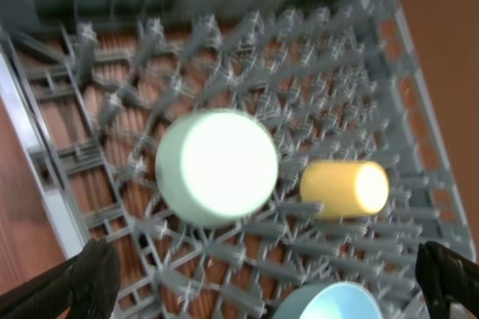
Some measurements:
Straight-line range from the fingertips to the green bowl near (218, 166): 17.0 cm.
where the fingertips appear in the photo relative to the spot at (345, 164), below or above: Below.
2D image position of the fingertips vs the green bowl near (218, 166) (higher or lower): Lower.
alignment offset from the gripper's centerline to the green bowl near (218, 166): 4.3 cm left, 5.3 cm down.
